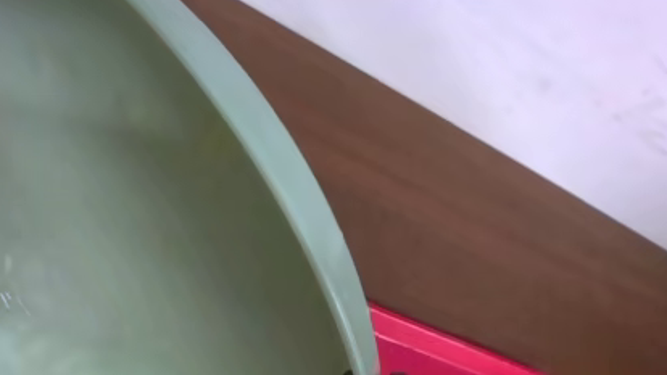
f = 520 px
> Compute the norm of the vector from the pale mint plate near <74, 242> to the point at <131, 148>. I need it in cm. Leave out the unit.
3.2
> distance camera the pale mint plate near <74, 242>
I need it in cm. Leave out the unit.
12.7
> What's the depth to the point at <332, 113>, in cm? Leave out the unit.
49.6
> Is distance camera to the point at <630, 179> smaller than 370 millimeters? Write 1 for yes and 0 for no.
0
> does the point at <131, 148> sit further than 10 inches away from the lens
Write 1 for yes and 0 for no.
0
